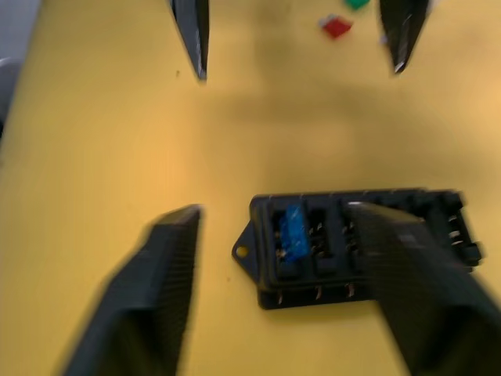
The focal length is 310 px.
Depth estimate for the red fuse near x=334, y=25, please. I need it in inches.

8.2 inches.

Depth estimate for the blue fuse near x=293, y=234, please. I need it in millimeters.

122 millimeters.

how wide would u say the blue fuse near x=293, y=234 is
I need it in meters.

0.011 meters.

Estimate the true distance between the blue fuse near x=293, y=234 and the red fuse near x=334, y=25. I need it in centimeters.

16.2 centimeters.

